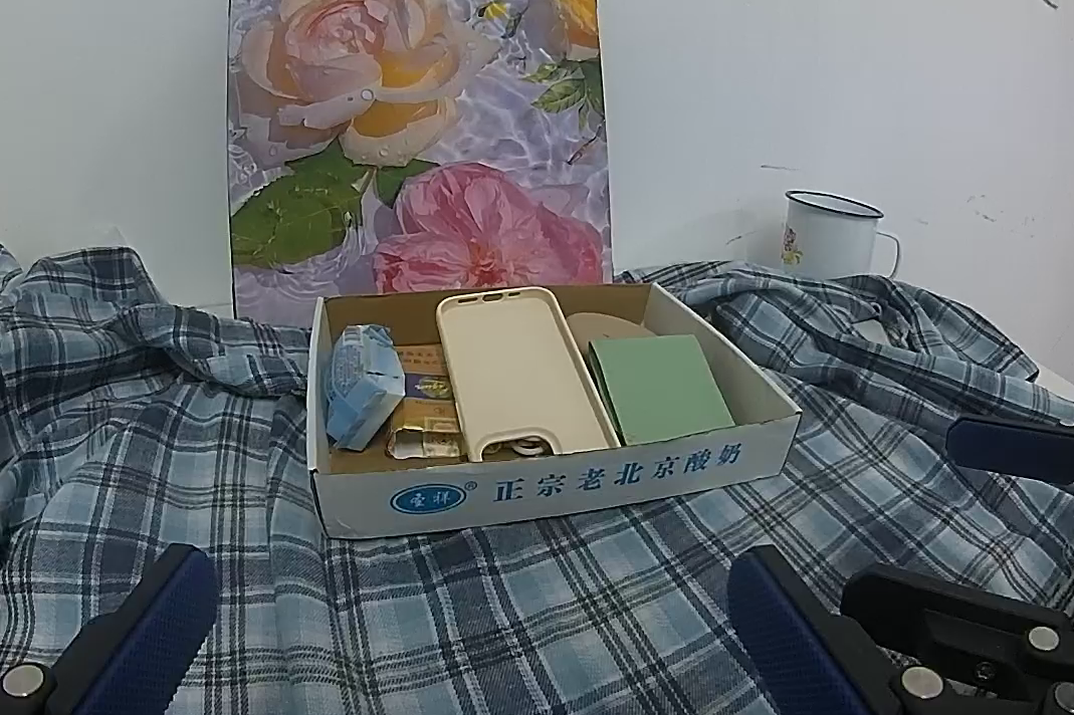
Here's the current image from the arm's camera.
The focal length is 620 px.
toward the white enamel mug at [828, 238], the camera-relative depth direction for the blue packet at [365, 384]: farther
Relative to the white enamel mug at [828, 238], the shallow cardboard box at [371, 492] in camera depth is closer.
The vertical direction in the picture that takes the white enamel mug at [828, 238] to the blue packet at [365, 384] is down.
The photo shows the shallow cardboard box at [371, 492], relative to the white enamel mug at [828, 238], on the left.
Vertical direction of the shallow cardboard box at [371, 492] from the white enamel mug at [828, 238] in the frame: down
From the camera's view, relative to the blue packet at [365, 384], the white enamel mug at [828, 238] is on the right.
